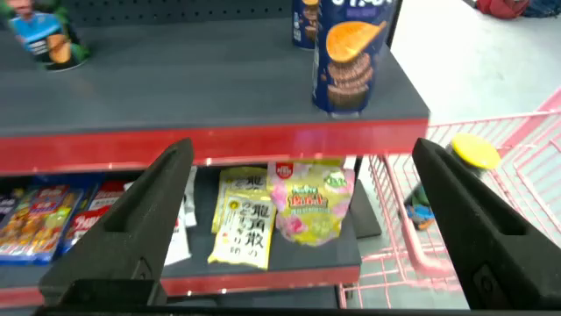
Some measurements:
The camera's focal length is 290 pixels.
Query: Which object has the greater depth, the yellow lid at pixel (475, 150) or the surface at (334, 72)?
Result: the yellow lid at pixel (475, 150)
